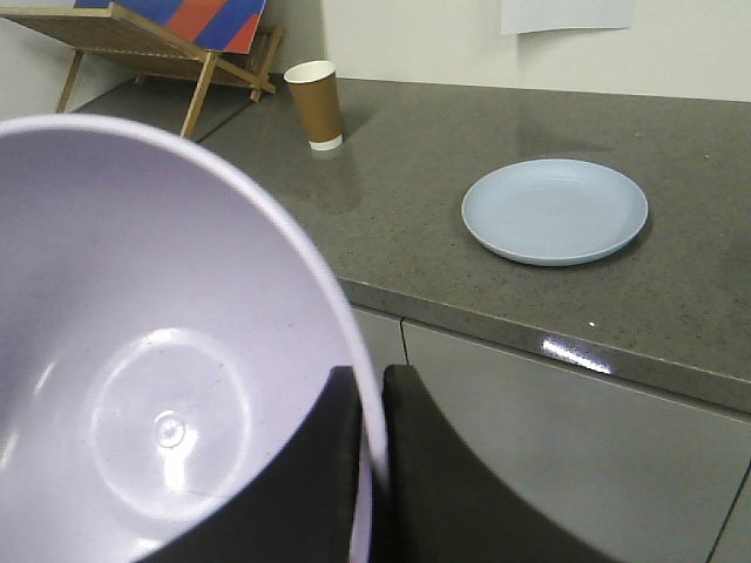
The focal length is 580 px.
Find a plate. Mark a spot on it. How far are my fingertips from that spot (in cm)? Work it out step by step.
Where the fingertips would meet: at (374, 407), depth: about 12.0 cm
Plate: at (552, 211), depth: about 78.5 cm
Forward = object depth - fingertip depth = 78.5 - 12.0 = 66.5 cm
Right of the fingertips: about 24.0 cm
Down from the fingertips: about -10.0 cm
Straight-line distance = sqrt(forward^2 + right^2 + down^2) = sqrt(66.5^2 + 24.0^2 + (-10.0)^2) = 71.4 cm
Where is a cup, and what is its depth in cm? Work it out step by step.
Pixel: (311, 81)
Edge pixels: (308, 62), (319, 150)
Size in pixels = sqrt((319 - 308)^2 + (150 - 62)^2) = 89 px
Real size: about 15.2 cm
Distance = focal length * real size / size in pixels = 580 * 15.2 / 89 = 99.1 cm
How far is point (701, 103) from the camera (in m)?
0.966
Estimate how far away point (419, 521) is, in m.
0.068
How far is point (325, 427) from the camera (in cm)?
9.0
